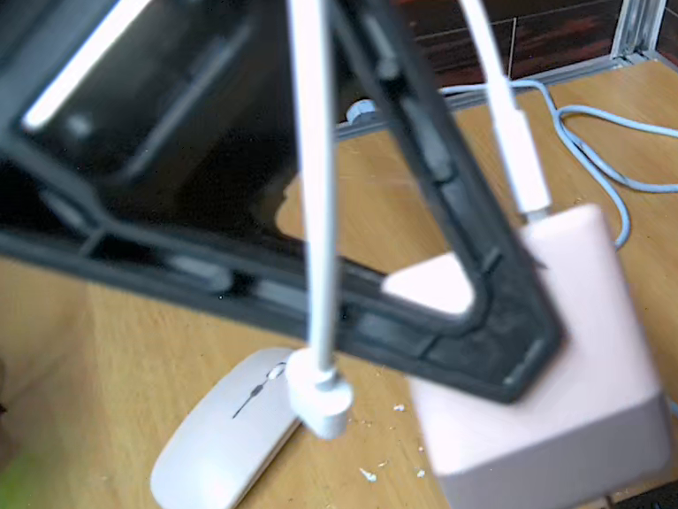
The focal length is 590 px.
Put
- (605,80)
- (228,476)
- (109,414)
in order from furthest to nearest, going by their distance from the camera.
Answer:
(605,80), (109,414), (228,476)

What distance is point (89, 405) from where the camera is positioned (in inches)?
17.10

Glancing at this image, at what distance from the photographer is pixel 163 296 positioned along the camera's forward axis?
9.0 cm

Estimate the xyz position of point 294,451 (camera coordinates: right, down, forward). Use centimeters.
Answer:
(-2.2, 11.3, 38.8)

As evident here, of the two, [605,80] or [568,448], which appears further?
[605,80]

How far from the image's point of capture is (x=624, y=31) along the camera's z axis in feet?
2.37

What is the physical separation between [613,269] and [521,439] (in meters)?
0.03

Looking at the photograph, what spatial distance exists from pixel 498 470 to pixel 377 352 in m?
0.03

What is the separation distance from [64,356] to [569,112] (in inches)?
19.03

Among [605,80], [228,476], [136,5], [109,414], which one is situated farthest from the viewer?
[605,80]

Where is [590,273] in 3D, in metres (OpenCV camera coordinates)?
(0.041, 0.003, 0.089)

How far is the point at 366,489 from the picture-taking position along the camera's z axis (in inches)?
14.30

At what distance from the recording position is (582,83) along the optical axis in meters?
0.64

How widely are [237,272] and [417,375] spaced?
0.03 meters

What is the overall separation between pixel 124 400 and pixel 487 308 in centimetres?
38.4

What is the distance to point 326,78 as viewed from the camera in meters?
0.08

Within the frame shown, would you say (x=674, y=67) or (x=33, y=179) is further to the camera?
(x=674, y=67)

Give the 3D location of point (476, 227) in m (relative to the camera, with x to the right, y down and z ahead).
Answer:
(0.021, -0.004, 0.089)

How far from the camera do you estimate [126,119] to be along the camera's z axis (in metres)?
0.09

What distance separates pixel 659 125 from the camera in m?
0.58

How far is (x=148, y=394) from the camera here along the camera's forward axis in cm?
43.3

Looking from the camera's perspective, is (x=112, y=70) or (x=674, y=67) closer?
(x=112, y=70)
